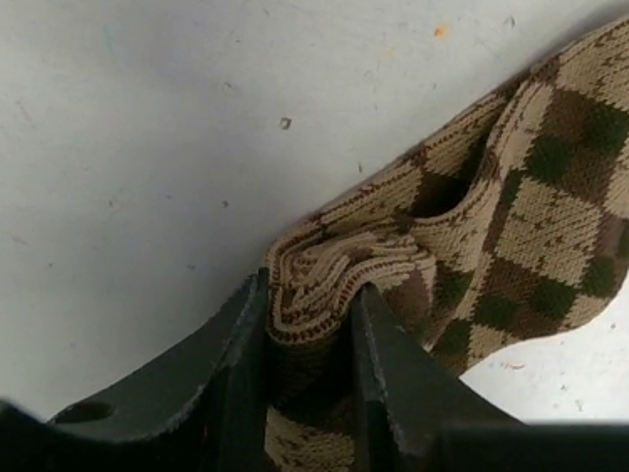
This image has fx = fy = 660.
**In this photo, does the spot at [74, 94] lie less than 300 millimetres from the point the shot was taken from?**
Yes

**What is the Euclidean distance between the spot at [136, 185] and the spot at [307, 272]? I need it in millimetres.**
Close to 42 millimetres.

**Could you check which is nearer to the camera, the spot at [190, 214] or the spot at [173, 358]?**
The spot at [173, 358].

